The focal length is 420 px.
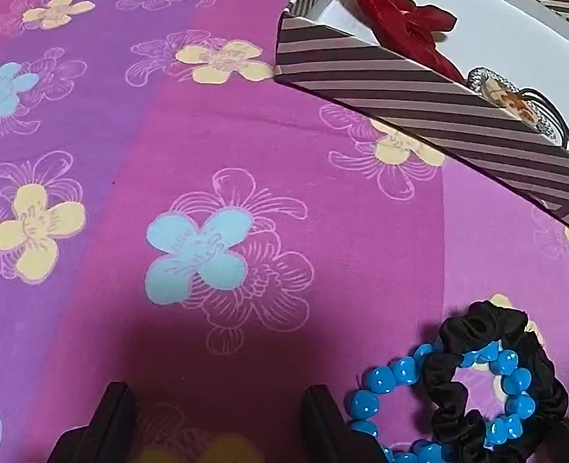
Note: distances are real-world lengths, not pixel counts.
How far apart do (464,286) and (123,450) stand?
0.131 metres

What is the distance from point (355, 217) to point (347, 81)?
5.9 cm

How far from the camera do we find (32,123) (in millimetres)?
161

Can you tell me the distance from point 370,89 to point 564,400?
5.63 inches

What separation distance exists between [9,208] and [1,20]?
0.509ft

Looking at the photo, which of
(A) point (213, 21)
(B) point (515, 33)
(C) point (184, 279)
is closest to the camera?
(C) point (184, 279)

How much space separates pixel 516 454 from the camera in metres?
0.114

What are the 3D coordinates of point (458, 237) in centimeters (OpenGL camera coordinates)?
(7.1, 0.0, -16.3)

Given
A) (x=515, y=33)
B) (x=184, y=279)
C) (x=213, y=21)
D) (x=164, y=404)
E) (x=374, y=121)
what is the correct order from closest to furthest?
(x=164, y=404) < (x=184, y=279) < (x=374, y=121) < (x=213, y=21) < (x=515, y=33)

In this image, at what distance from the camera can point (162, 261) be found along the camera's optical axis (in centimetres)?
13.9

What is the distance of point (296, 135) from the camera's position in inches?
6.84

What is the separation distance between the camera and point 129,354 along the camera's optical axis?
122 mm

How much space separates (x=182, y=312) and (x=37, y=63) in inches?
6.10

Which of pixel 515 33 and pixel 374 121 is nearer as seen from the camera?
pixel 374 121

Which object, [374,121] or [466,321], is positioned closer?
[466,321]

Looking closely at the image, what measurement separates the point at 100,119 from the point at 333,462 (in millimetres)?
157

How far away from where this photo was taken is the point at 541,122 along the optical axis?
201mm

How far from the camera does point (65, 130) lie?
0.161m

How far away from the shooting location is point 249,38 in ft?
0.665

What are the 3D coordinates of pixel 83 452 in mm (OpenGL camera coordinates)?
(-43, -47, -75)

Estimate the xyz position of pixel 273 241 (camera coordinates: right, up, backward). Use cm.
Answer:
(-0.4, -0.3, -14.9)

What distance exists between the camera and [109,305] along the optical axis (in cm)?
12.9

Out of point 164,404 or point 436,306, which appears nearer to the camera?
point 164,404
